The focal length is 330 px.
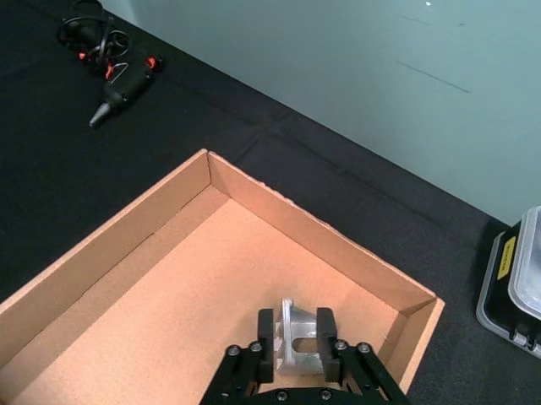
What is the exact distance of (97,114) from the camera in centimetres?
31.7

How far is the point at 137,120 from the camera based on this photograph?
334 mm

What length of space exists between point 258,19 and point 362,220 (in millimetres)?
534

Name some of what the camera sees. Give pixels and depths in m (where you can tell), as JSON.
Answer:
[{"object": "angle iron", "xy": [297, 338]}, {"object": "box floor", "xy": [170, 305], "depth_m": 0.226}]

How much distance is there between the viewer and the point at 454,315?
242mm

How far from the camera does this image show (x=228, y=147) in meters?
0.322

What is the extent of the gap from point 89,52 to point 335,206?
29.3 centimetres

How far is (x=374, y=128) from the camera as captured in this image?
2.109 feet

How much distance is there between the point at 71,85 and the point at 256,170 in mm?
229

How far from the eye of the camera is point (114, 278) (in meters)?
0.235

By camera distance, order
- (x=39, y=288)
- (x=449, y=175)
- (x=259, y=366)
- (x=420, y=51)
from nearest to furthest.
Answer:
(x=259, y=366), (x=39, y=288), (x=420, y=51), (x=449, y=175)

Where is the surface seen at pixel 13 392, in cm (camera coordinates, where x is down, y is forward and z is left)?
(10.9, 19.1, 14.7)

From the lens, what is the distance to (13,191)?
0.896 feet

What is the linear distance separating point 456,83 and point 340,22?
21.1 centimetres

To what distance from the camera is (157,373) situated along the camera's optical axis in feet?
0.660

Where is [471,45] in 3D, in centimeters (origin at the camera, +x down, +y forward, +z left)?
(-21.8, 45.6, -27.9)

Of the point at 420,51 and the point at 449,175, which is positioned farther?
the point at 449,175

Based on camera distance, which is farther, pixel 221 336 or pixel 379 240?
pixel 379 240
